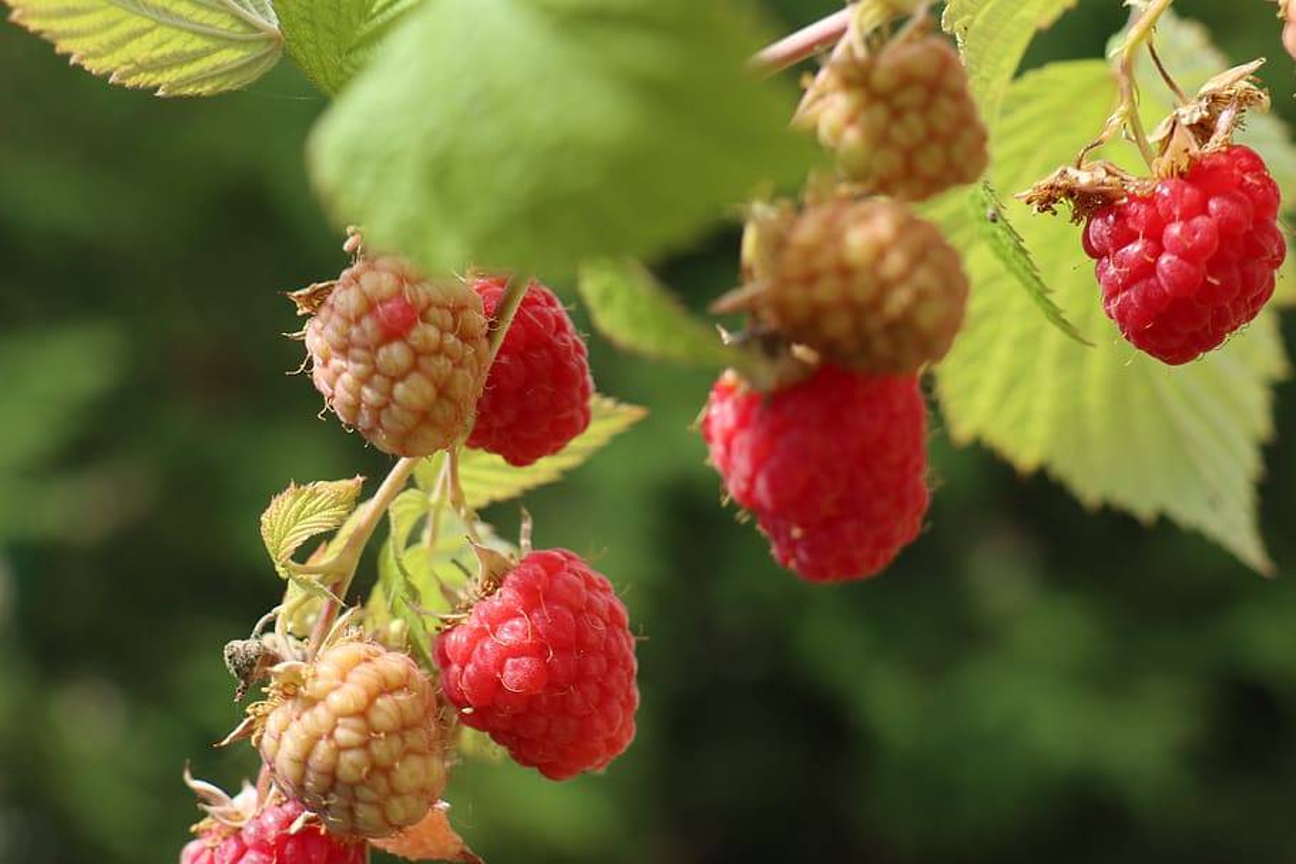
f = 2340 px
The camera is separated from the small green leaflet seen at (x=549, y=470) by 9.3 inches.
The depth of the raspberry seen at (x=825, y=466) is 6.8 inches.
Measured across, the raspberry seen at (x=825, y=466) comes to 0.7 inches.
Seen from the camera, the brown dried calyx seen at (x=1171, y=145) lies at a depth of 7.8 inches.
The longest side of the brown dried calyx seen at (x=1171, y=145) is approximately 0.8 inches.
